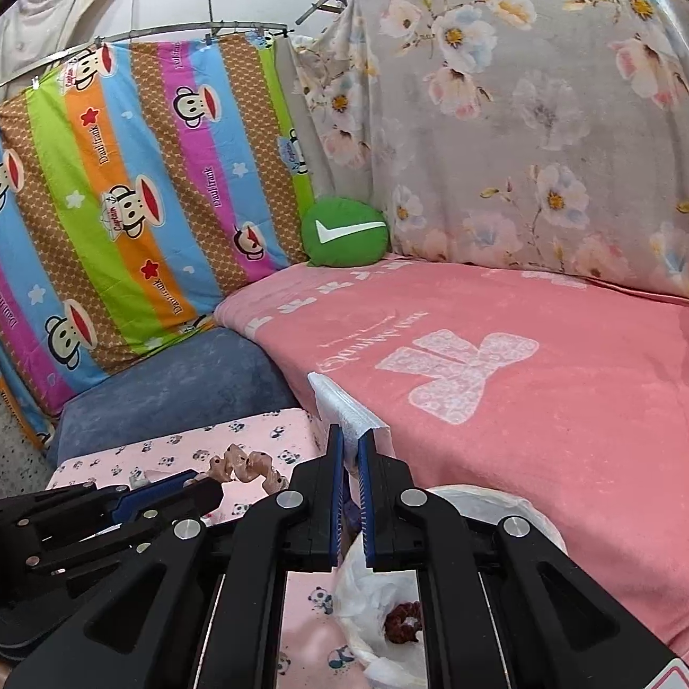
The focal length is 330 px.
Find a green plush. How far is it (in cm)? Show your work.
Pixel: (333, 243)
Opposite edges: (301, 232), (388, 232)
Apparent size = 388 - 301 = 87 px
Actual size ≈ 35.0 cm
Depth = focal length * actual size / apparent size = 330 * 35.0 / 87 = 132.8 cm
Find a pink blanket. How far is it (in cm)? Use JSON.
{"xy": [586, 400], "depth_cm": 39.1}
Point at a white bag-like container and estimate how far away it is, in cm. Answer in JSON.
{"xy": [365, 597], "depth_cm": 26.8}
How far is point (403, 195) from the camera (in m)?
1.059
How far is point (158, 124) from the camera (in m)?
0.735
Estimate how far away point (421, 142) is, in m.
0.873
